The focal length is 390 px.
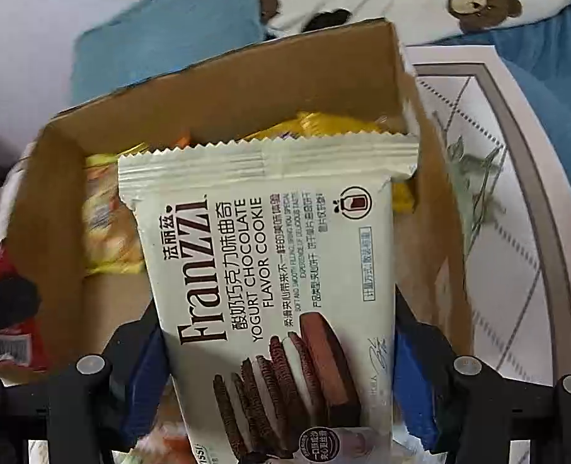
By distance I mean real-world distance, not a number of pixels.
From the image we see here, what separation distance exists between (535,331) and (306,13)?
793 millimetres

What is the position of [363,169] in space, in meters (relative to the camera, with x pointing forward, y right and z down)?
(0.092, 0.019, -0.015)

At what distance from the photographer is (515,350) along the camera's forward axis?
0.22 meters

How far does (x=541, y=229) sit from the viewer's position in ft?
0.78

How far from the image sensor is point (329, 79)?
0.868 ft

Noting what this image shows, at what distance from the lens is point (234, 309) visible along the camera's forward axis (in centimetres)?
9.8

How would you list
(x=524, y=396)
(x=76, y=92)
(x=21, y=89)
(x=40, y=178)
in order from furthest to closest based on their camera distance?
(x=21, y=89), (x=76, y=92), (x=40, y=178), (x=524, y=396)

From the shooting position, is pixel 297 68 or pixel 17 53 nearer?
pixel 297 68

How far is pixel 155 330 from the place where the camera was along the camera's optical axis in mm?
99

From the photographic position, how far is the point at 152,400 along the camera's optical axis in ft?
0.29

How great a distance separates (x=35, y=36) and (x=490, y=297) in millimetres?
1445

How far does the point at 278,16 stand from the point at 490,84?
2.108 feet

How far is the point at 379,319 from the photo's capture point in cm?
9.9

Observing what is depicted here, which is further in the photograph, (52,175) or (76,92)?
(76,92)

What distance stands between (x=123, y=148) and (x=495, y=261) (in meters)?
0.32

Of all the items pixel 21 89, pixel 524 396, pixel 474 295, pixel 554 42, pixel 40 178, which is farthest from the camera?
pixel 21 89

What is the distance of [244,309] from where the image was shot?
9.8 cm

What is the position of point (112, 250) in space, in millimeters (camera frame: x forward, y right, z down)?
(312, -147, 19)

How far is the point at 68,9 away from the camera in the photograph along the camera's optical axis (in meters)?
0.94

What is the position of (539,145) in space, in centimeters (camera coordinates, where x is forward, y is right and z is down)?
(26.4, 20.8, -6.4)

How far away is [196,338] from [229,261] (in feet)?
0.08

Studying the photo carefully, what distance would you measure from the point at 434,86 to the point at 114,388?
0.35 meters
